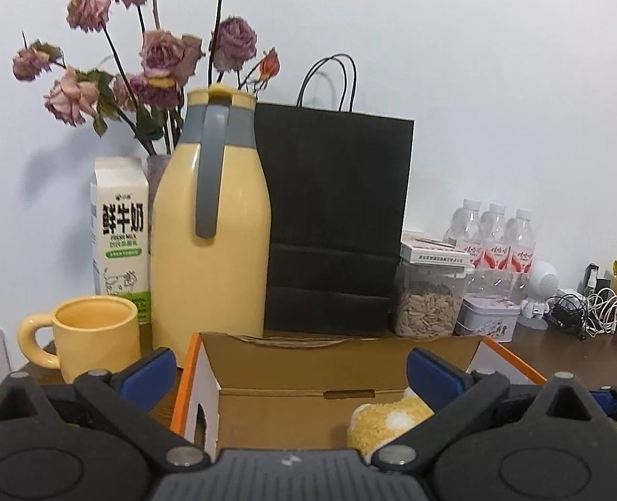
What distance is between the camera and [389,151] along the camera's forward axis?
48.4 centimetres

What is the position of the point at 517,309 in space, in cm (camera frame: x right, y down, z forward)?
(35.7, 9.8, 53.7)

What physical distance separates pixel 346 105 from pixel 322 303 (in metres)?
0.332

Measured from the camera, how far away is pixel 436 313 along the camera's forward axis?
52.5 centimetres

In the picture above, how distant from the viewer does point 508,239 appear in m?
0.622

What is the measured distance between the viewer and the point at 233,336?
33.1 centimetres

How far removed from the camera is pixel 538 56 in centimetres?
57.4

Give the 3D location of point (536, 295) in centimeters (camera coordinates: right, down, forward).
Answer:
(46.0, 8.6, 62.2)

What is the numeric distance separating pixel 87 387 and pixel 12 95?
791 millimetres

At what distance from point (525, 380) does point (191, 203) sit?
1.251 feet

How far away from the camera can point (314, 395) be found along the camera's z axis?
0.359 meters

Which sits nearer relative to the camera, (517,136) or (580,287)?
(517,136)

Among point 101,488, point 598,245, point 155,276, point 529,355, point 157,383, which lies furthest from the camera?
point 598,245

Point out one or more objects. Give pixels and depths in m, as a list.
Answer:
- white wall [489, 58]: 0.573 m
- dried pink roses [158, 54]: 0.345 m

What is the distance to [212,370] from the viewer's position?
33.5 cm

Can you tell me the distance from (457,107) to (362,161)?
265 mm

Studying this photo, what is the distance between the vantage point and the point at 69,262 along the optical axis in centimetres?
59.6

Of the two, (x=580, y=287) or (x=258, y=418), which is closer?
(x=258, y=418)
